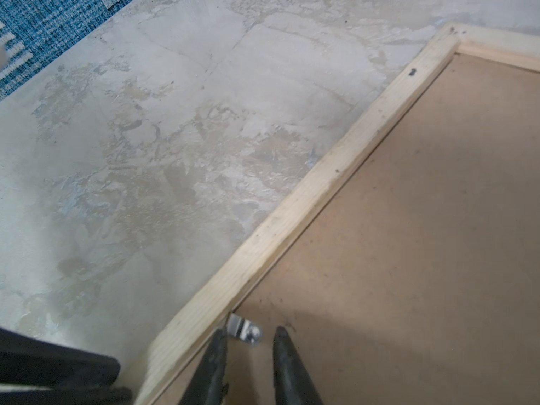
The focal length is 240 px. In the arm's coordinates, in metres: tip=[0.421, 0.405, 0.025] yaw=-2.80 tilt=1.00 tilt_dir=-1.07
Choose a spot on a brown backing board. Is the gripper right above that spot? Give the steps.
Brown backing board: pixel (429, 292)
Going straight down, the gripper lands at: (254, 347)
Error right in the image ≈ 0.075 m
Error up in the image ≈ 0.018 m
Image right, in the arm's axes = (cos(yaw), sin(yaw)) = (cos(-2.80), sin(-2.80)) = (-0.942, -0.335)
Image up, in the arm's axes = (-sin(yaw), cos(yaw)) = (0.335, -0.942)
Move = error right · image right + error up · image up = 0.075 · (-0.942, -0.335) + 0.018 · (0.335, -0.942) = (-0.065, -0.042) m
Target = tip + move = (0.421, 0.405) + (-0.065, -0.042) = (0.356, 0.363) m
Length of the move = √((-0.065)² + (-0.042)²) = 0.077 m
Lined up (within 0.02 m)? 0.077 ≥ 0.02, so no
